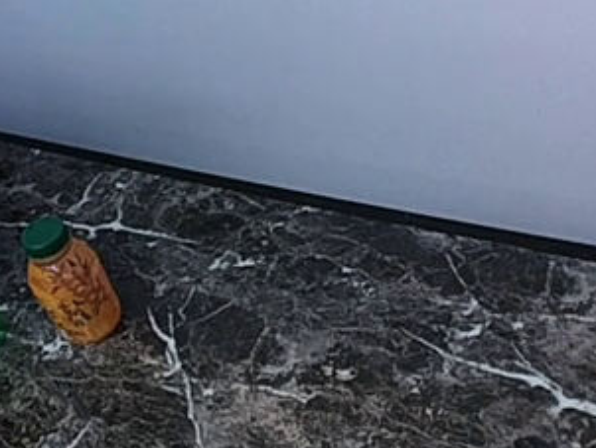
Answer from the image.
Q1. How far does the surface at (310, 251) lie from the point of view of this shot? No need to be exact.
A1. approximately 63 centimetres

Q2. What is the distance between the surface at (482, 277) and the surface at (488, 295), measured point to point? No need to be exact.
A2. approximately 2 centimetres

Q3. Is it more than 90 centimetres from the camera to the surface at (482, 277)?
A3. no

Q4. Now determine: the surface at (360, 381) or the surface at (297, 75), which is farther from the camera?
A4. the surface at (297, 75)

